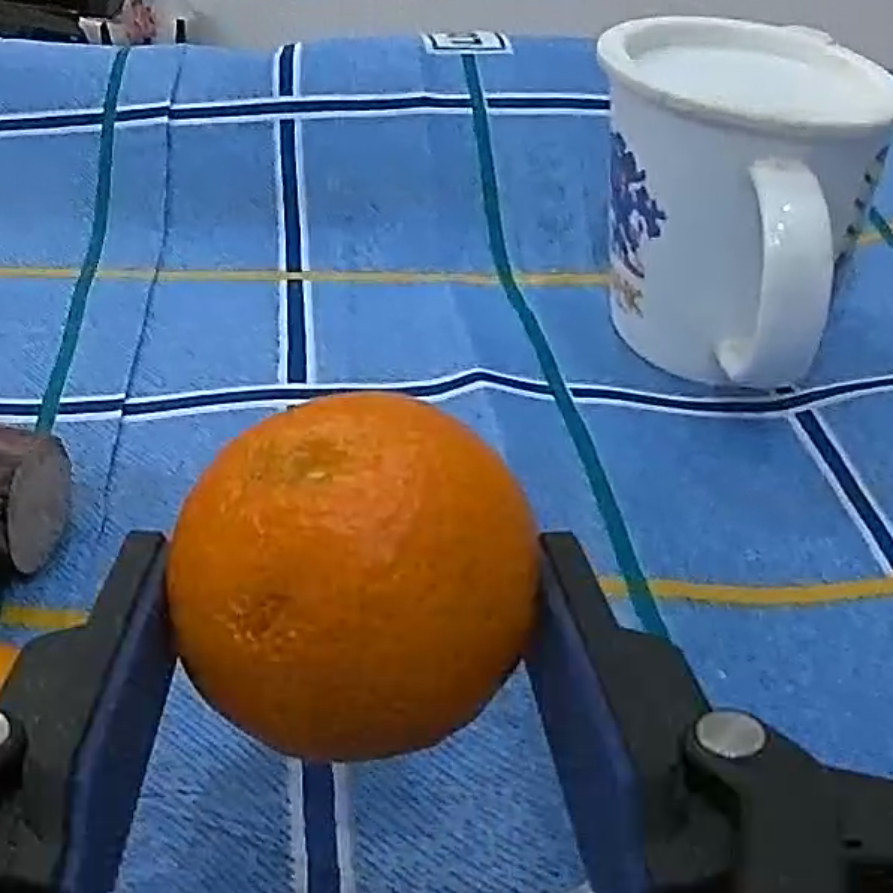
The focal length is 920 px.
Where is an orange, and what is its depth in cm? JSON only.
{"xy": [353, 560], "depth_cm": 9.4}
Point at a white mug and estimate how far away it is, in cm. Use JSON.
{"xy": [753, 135], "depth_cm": 22.3}
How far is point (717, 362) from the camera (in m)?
0.270
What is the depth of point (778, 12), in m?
1.044
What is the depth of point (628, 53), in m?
0.263
